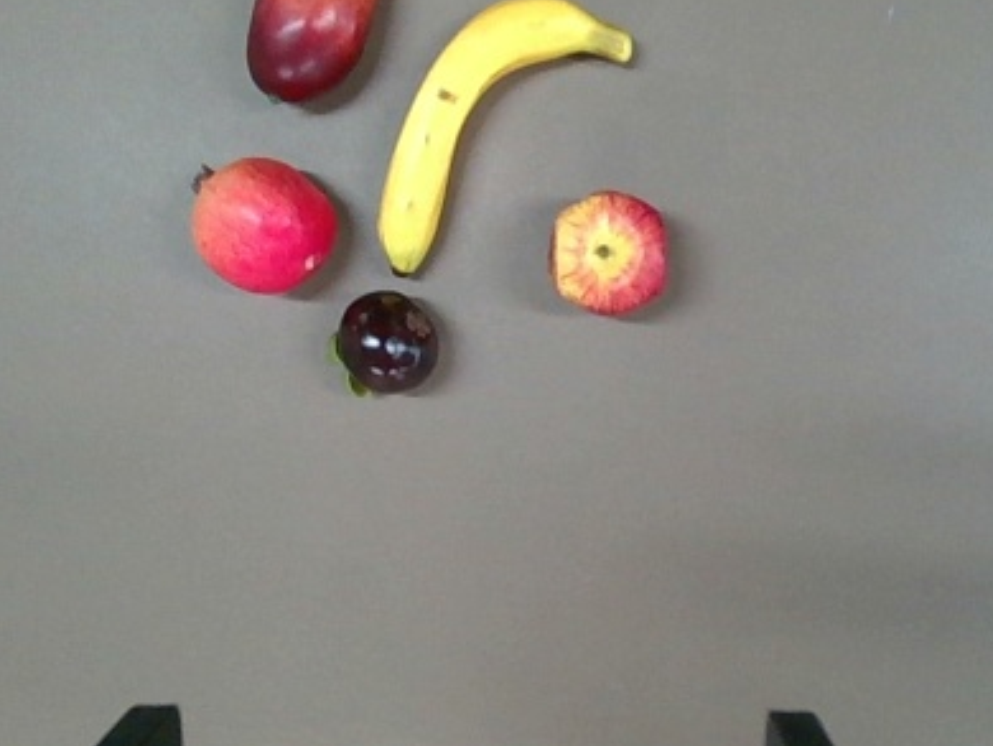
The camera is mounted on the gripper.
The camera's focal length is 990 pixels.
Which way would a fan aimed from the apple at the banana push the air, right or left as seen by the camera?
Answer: left
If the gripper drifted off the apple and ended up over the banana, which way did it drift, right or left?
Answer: left
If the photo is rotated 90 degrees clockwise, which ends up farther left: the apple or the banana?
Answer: the apple
